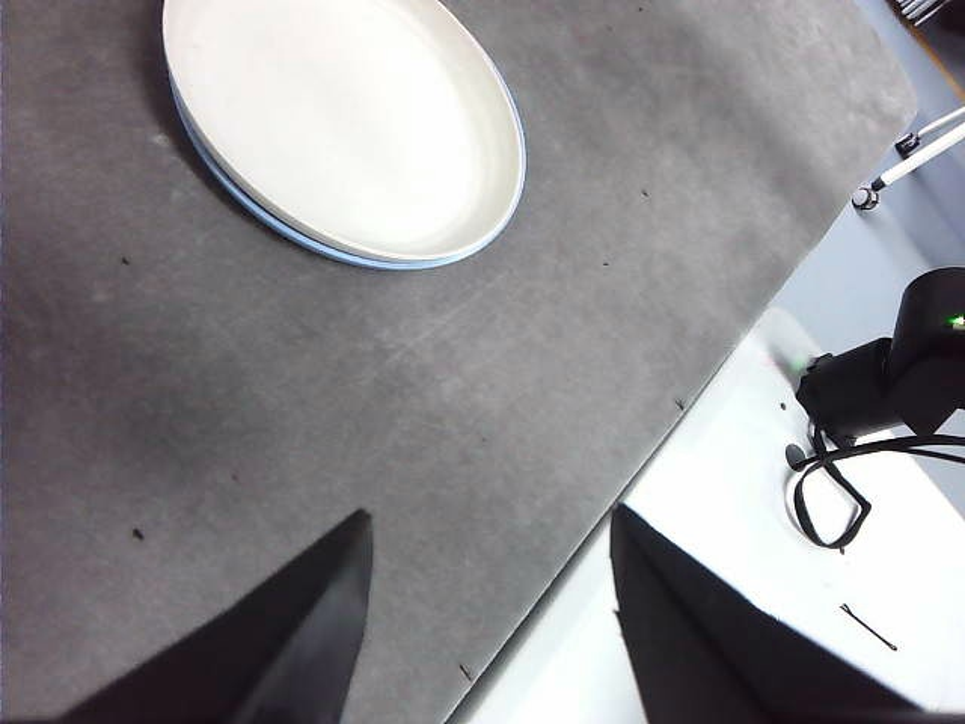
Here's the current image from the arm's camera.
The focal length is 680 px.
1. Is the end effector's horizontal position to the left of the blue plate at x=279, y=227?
No.
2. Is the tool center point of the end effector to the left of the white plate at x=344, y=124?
No.
